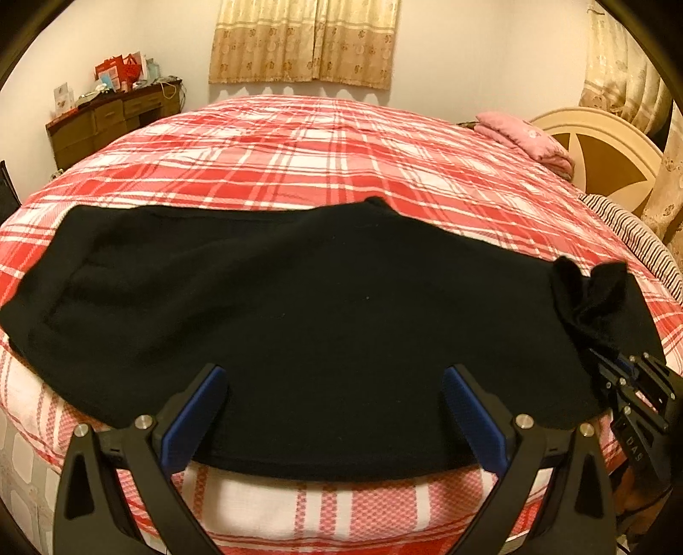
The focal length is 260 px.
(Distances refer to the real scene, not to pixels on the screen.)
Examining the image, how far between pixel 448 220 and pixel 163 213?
23.4 cm

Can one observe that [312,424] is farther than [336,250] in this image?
No

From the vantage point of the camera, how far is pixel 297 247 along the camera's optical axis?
0.15 m

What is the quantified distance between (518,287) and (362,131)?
0.44 meters

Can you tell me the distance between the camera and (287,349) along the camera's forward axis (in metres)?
0.11

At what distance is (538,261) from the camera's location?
0.601 feet

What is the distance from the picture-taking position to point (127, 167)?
0.745ft

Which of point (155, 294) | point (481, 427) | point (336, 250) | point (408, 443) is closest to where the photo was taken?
point (481, 427)

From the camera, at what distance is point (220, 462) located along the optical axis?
0.08 metres

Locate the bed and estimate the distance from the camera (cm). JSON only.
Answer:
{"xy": [342, 141], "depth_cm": 35.9}

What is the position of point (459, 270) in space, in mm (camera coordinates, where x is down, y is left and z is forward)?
(-13, -82, 156)

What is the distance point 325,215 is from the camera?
16.3 centimetres

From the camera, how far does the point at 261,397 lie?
98 mm

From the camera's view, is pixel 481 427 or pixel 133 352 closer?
pixel 481 427

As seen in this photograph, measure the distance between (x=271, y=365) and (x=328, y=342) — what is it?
28mm

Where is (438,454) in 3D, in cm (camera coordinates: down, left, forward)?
(7.1, -4.5, 9.0)

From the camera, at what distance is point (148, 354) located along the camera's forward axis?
9.8cm

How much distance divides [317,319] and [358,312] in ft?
0.07
